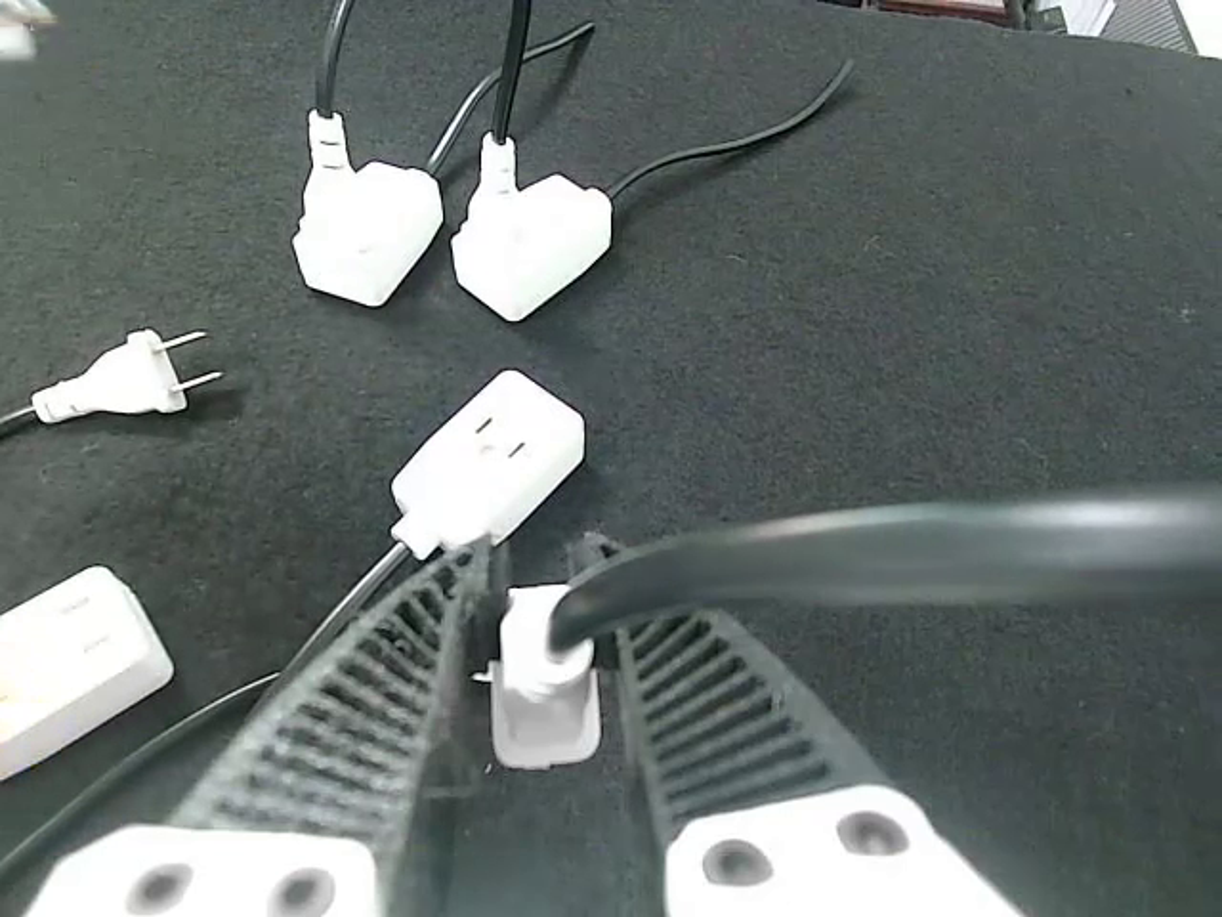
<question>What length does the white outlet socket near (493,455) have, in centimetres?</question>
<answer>approx. 5.5 cm</answer>
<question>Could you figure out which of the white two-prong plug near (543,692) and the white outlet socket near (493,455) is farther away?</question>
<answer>the white outlet socket</answer>
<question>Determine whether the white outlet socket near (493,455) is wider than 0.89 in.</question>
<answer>yes</answer>
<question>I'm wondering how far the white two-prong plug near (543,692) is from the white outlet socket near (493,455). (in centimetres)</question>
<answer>approx. 11.8 cm</answer>
